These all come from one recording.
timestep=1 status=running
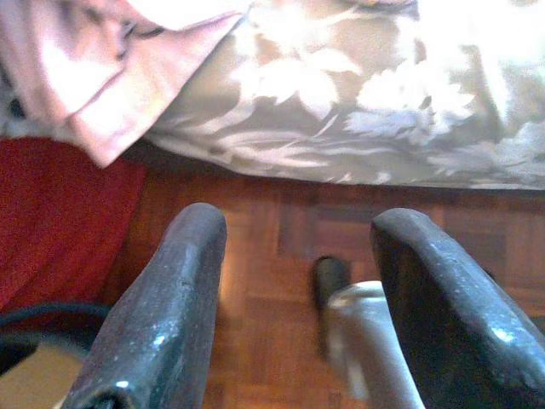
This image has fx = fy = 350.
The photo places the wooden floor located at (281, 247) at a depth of 69 centimeters.
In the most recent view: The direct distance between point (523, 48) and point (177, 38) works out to 27 centimeters.
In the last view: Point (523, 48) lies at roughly 27 centimeters from the camera.
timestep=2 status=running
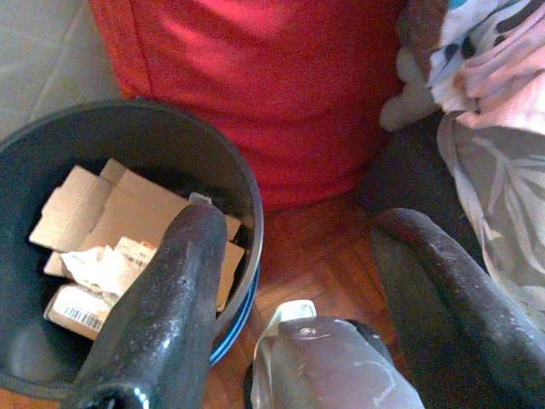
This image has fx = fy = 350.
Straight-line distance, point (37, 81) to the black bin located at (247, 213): 33 centimeters.
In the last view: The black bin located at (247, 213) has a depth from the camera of 37 centimeters.
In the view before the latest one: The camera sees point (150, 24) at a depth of 25 centimeters.
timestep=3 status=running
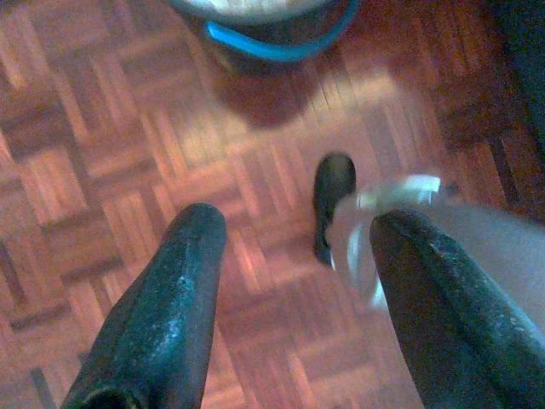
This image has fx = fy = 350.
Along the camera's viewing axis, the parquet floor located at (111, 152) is 64 centimeters out.
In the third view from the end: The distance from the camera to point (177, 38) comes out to 26 centimeters.
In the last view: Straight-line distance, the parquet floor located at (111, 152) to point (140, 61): 18 centimeters.
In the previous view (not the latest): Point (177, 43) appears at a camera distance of 32 centimeters.
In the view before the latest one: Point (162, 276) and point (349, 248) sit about 60 centimeters from each other.
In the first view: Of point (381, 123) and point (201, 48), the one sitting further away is point (381, 123).
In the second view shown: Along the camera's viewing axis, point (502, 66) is 30 centimeters out.
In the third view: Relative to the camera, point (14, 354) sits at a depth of 67 centimeters.
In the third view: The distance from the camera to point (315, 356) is 65 centimeters.
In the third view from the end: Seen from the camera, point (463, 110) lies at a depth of 30 centimeters.
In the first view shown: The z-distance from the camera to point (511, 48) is 27 centimeters.
